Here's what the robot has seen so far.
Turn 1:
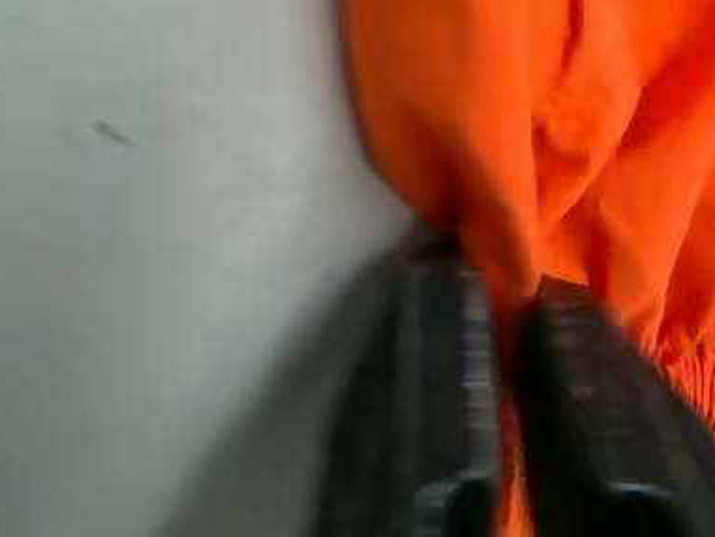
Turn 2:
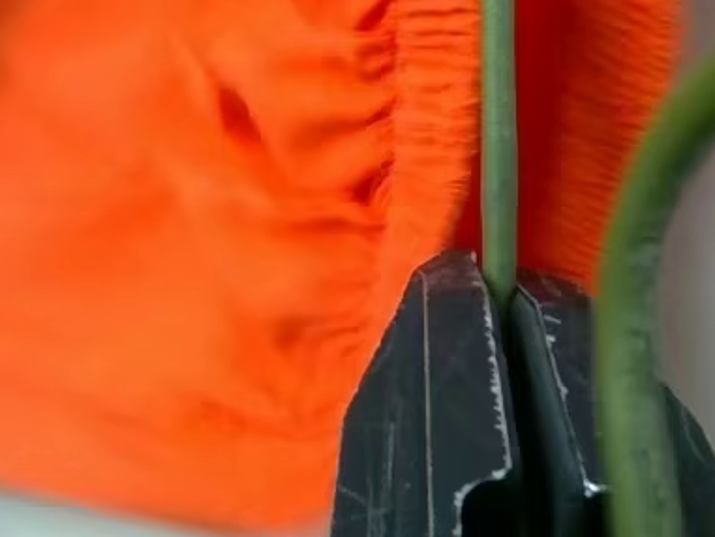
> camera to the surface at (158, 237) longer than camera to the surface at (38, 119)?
no
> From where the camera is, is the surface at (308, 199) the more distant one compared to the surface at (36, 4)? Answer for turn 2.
no
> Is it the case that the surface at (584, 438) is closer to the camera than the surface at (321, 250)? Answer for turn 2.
yes
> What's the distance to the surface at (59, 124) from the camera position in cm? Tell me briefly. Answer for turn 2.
Somewhere near 19.5 cm.
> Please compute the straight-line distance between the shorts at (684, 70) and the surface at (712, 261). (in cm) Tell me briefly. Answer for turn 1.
Roughly 2.9 cm in a straight line.
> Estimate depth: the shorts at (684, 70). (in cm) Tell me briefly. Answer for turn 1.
Somewhere near 9.4 cm.
